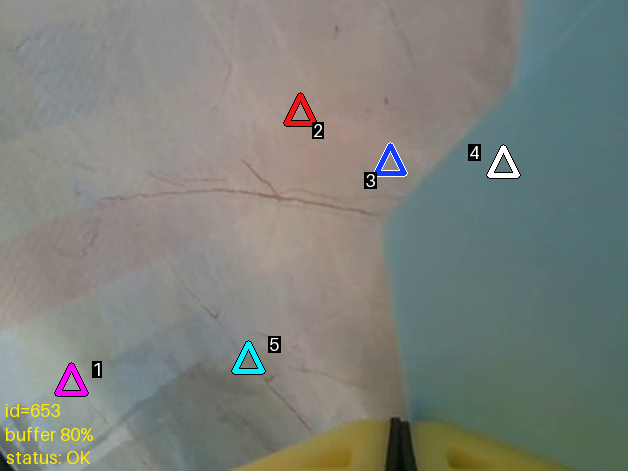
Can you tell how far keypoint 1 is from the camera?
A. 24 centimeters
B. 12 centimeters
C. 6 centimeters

A

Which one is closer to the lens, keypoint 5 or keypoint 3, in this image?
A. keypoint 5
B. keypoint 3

B

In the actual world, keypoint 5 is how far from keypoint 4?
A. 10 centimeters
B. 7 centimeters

B

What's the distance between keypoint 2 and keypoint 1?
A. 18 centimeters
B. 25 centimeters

A

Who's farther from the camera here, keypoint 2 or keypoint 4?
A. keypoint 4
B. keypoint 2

B

